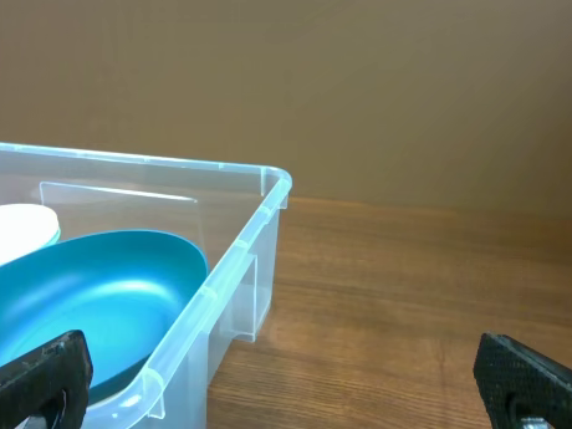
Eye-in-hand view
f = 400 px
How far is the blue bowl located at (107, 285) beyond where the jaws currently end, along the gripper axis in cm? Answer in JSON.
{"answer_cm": 23.6}
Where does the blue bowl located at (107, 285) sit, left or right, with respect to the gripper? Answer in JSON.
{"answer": "left"}
